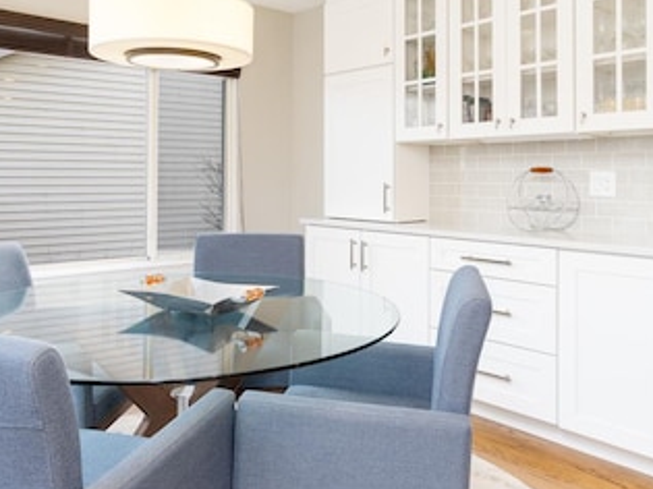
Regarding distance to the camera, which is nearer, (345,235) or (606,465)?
(606,465)

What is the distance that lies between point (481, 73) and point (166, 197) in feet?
7.62

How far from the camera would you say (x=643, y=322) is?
2593mm

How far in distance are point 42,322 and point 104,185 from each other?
214cm

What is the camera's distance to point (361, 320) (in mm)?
2176

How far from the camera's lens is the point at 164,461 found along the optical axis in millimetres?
1395

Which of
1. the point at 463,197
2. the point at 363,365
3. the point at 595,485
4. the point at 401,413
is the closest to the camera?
the point at 401,413

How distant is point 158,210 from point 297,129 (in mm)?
1259

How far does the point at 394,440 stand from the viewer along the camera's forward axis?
1599mm

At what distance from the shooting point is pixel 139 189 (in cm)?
427

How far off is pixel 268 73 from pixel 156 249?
1.57 meters

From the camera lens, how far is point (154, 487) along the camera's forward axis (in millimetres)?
1359

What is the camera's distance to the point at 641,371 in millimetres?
2633

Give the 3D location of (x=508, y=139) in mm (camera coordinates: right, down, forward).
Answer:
(981, -570, 3328)

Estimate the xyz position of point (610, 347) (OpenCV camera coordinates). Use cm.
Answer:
(120, 42, 271)

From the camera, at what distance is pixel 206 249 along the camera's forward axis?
310cm

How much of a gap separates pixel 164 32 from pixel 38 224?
2491 mm

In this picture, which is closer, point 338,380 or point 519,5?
point 338,380

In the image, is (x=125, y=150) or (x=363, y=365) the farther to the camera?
(x=125, y=150)

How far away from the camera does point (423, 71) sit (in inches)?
141

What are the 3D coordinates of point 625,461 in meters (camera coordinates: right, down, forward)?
(1.28, 0.91, 2.81)

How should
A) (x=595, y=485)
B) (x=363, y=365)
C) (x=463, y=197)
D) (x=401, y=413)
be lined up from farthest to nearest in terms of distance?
(x=463, y=197) > (x=595, y=485) > (x=363, y=365) > (x=401, y=413)

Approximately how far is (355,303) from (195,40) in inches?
44.4
